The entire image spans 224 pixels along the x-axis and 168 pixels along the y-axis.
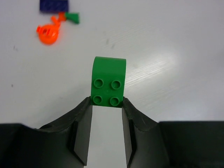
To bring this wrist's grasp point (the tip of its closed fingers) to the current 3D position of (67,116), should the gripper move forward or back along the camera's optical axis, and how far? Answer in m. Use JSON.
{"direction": "back", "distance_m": 0.055}

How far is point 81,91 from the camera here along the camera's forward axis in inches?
12.23

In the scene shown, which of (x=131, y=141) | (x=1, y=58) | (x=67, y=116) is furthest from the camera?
(x=1, y=58)

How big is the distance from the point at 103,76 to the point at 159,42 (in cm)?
25.8

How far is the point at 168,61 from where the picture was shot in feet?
1.100

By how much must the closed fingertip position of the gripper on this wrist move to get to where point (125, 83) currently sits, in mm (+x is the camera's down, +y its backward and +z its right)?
(-20, -172, 36)

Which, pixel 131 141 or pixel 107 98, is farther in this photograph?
pixel 107 98

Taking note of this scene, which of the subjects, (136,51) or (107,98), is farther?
(136,51)

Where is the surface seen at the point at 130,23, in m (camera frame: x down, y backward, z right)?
(-0.149, -0.333, 0.042)

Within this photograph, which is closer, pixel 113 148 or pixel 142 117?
pixel 142 117

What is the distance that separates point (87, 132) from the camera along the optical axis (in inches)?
4.62

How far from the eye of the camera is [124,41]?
0.329 m

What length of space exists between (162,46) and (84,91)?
0.218 metres

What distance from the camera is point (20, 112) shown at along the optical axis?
0.295 metres

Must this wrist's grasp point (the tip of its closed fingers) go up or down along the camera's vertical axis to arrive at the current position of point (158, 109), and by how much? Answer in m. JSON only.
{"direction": "down", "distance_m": 0.041}

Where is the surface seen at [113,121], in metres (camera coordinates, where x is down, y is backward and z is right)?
(0.084, -0.312, 0.001)

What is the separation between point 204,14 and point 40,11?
1.349ft

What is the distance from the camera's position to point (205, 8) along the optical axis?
35.5 centimetres

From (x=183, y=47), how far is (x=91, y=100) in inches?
12.04

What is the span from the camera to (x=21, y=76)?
0.301 metres

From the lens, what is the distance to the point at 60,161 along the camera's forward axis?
6.6cm

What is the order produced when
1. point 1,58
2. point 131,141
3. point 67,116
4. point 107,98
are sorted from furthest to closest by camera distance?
point 1,58 → point 107,98 → point 67,116 → point 131,141

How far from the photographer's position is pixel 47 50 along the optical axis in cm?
31.0

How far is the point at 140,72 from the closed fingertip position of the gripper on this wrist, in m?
0.197

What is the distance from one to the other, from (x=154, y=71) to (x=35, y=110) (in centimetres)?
28.7

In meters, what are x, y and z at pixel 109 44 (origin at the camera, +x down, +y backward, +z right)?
(-0.093, -0.325, -0.009)

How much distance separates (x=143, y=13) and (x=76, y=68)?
21.2 centimetres
